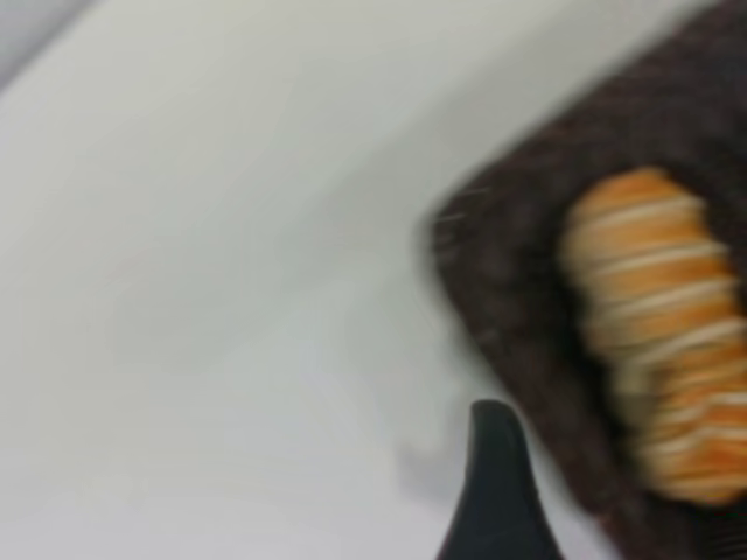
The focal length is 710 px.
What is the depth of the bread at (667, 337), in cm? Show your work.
Real span ≈ 14.7 cm
Edges: (620, 174), (716, 505)
Span in the image = sqrt((716 - 620)^2 + (505 - 174)^2) = 345 px
Depth = focal length * real span / span in the image = 710 * 14.7 / 345 = 30.3 cm
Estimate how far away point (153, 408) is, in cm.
42.3
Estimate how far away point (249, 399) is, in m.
0.41
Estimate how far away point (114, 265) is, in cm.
43.6
